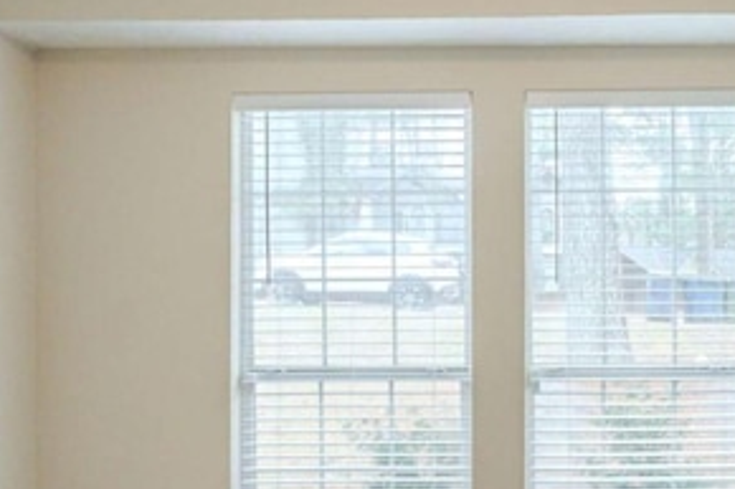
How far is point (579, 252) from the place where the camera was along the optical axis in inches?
138

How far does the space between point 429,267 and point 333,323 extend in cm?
43

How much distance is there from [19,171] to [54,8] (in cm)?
63

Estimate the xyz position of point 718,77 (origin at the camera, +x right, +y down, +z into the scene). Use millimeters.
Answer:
(1331, -635, 3449)

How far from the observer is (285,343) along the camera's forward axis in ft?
12.0

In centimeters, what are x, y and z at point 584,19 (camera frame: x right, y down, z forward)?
(75, -77, 319)

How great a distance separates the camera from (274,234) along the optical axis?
3687mm

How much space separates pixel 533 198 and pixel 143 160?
4.91 feet

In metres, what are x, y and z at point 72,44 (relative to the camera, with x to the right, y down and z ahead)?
(-1.08, -0.73, 3.69)

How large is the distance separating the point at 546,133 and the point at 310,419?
143 centimetres

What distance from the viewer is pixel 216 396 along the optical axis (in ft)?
11.9

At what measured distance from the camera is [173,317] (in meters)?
3.68

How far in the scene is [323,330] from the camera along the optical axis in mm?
3645

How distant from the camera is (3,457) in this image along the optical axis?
354cm

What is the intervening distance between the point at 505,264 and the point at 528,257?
0.09 m

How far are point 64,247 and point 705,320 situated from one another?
2.48 metres

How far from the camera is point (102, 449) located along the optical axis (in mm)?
3702

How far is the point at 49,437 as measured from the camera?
3742mm
